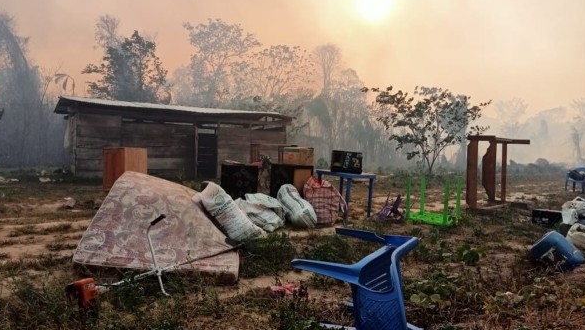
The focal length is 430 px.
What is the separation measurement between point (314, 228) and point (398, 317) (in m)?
4.89

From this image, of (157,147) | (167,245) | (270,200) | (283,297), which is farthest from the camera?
(157,147)

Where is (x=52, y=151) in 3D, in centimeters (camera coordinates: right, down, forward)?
(-1176, -66, 2091)

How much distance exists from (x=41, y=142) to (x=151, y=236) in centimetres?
1976

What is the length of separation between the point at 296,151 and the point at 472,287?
4925 millimetres

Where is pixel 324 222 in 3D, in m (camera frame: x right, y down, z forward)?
(0.54, 0.98, 7.30)

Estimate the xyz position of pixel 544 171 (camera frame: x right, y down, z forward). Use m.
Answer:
(18.85, 0.48, 32.14)

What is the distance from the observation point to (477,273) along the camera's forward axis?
4.37m

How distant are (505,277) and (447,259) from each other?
82 cm

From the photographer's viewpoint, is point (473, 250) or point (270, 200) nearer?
point (473, 250)

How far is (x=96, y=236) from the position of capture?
4.21 meters

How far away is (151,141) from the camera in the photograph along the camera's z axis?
1489 cm

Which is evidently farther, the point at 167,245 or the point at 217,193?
the point at 217,193

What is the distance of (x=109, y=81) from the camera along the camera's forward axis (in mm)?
25518

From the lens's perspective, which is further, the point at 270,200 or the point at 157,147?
the point at 157,147

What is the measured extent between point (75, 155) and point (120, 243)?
10.7 meters

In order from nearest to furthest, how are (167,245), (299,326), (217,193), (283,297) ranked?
(299,326) < (283,297) < (167,245) < (217,193)

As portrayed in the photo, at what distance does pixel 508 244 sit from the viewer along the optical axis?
6.20 metres

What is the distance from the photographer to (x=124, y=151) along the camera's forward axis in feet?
24.5

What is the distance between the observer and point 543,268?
4.76 metres

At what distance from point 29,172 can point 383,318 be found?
59.4 feet

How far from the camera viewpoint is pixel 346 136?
111 ft

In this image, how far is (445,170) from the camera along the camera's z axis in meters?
27.3
